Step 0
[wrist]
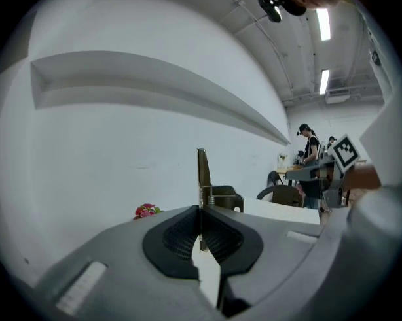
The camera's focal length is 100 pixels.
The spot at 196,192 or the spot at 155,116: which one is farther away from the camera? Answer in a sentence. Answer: Given the spot at 196,192 and the spot at 155,116, the farther one from the lens is the spot at 196,192.
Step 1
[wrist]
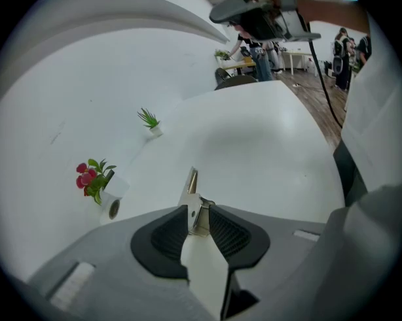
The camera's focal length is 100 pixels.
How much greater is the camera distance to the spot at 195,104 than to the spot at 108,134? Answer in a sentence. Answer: Relative to the camera, the spot at 195,104 is deeper than the spot at 108,134 by 178 millimetres.
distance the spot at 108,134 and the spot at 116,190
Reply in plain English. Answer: Straight-line distance, the spot at 108,134 to the spot at 116,190: 215 millimetres.
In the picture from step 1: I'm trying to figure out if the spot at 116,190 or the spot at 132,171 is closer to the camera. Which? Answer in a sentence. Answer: The spot at 116,190 and the spot at 132,171 differ in depth, and the closer of them is the spot at 116,190.
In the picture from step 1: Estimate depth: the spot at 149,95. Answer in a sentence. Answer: The distance from the camera to the spot at 149,95 is 412 millimetres.
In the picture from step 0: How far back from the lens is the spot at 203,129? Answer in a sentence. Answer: Looking through the camera, the spot at 203,129 is about 616 millimetres away.
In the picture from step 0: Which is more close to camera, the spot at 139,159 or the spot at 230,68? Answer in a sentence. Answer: When the spot at 139,159 and the spot at 230,68 are compared by distance to the camera, the closer is the spot at 139,159.
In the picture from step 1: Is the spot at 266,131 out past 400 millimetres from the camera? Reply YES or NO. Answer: NO.
